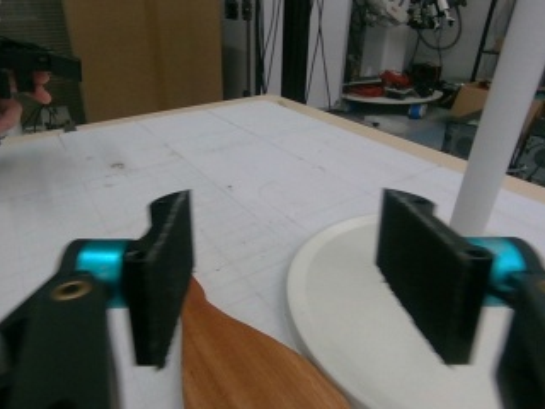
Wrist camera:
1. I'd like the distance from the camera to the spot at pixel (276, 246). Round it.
~31 centimeters
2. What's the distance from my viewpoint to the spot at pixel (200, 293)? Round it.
~25 centimeters
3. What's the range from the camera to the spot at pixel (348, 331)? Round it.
~22 centimeters
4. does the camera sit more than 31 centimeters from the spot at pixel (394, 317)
no
